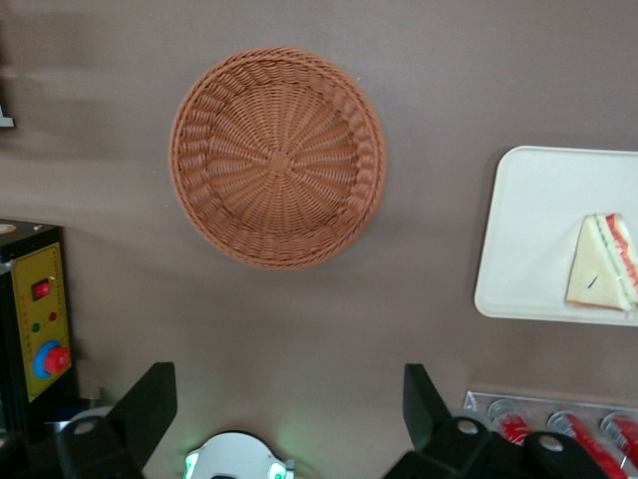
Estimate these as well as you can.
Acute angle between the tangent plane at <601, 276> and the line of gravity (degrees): 3
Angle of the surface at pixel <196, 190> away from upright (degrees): 30
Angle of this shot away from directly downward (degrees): 16
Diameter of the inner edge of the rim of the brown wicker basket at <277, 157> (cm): 27.5
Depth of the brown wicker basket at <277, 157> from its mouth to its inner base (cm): 4.3
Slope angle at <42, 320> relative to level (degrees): 89
